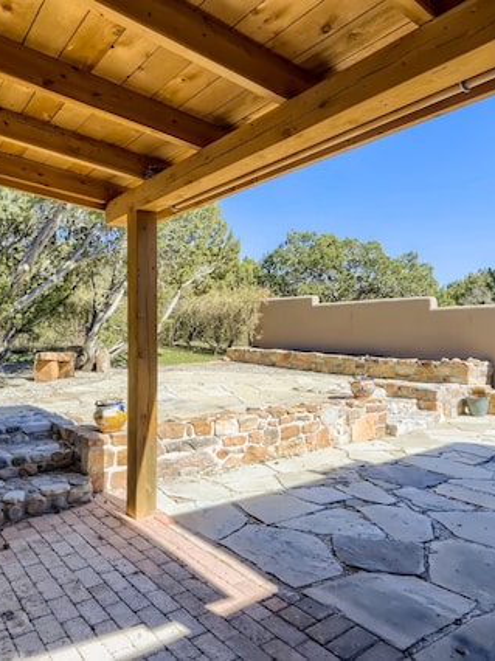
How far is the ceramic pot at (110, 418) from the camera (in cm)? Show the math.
Opposite edges: (110, 399), (110, 433)
Physical size: about 30.8 cm
Size in the image = 433 - 399 = 34 px
Focal length: about 460 px
Depth = focal length * physical size / size in the image = 460 * 30.8 / 34 = 416.7 cm
